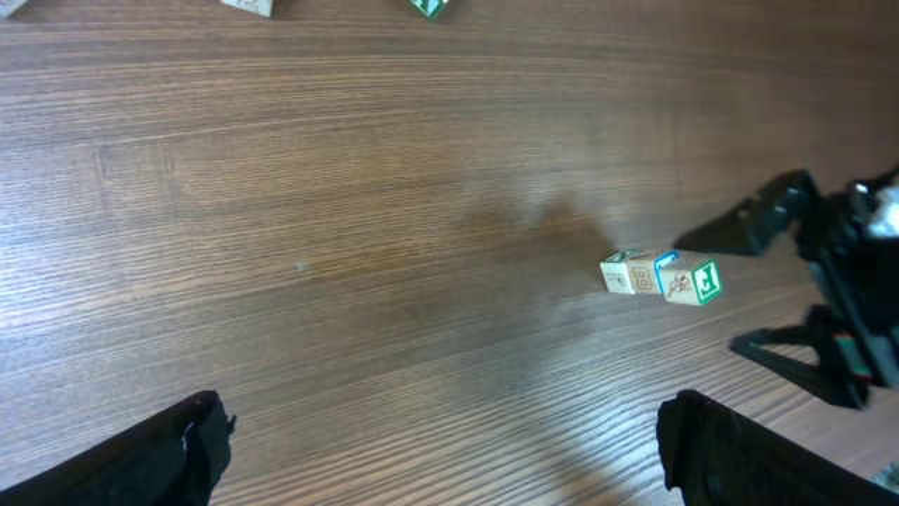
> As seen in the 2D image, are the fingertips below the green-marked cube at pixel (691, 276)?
yes
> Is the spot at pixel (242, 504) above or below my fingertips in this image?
below
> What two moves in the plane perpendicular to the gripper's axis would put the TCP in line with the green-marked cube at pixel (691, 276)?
right 0.180 meters / down 0.092 meters
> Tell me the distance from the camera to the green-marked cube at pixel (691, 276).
about 0.338 meters
